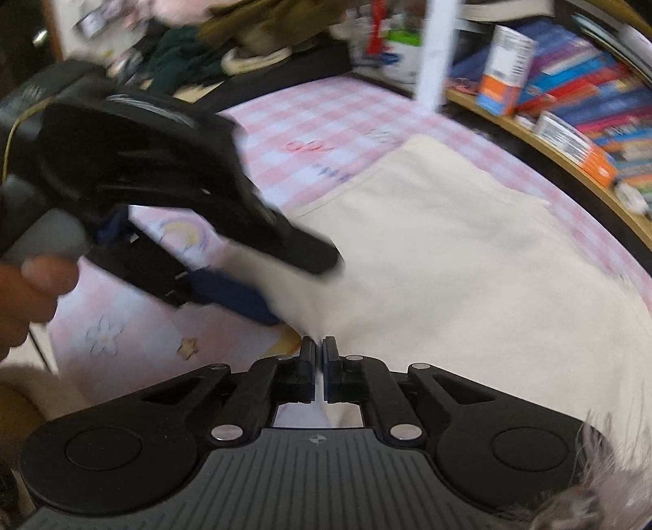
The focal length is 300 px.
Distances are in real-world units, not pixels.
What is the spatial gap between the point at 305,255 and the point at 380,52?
556 millimetres

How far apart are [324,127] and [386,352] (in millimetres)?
298

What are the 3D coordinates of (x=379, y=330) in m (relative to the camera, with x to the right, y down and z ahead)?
(0.044, 0.040, 0.204)

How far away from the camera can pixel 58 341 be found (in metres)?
0.18

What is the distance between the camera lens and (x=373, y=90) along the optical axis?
0.46 meters

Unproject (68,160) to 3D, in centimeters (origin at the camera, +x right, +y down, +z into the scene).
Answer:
(-8.6, -3.9, 7.4)

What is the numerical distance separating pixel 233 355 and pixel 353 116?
35.5cm

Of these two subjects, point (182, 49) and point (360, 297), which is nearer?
point (360, 297)

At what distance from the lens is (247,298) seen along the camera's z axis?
0.18 meters

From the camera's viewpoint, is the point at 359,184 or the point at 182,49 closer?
the point at 359,184

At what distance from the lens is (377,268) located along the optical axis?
235 mm

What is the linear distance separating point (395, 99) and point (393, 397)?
1.650 feet

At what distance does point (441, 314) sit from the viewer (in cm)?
21.1

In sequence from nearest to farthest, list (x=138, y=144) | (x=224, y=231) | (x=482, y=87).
(x=138, y=144) → (x=224, y=231) → (x=482, y=87)

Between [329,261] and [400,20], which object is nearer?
[329,261]

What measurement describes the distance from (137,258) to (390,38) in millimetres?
572

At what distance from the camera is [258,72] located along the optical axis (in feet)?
1.38

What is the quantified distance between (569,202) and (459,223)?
0.23 meters

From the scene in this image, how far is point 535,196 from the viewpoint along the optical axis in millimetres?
284

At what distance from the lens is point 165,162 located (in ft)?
0.27

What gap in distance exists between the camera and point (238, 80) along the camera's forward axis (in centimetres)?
41.9

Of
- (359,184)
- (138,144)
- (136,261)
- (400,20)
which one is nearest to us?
(138,144)

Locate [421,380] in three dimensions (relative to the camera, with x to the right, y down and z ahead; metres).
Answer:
(0.030, 0.031, 0.078)
